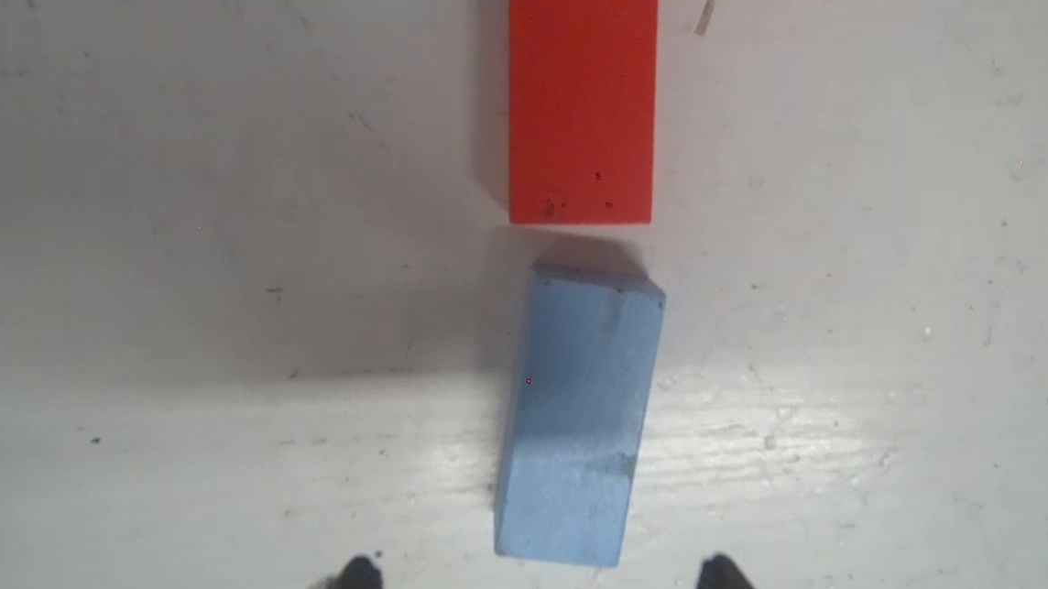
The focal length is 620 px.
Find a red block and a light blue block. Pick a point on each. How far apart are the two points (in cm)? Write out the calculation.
Red block: at (582, 55), depth ≈ 12.3 cm
Light blue block: at (580, 413), depth ≈ 13.4 cm
Difference in the image plane ≈ 7.0 cm
Depth difference = 13.4 - 12.3 = 1.1 cm
Total distance = sqrt(difference in the image plane^2 + depth difference^2) = sqrt(7.0^2 + 1.1^2) = 7.1 cm
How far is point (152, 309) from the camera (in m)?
0.14
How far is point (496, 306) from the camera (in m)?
0.14
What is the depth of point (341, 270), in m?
0.14
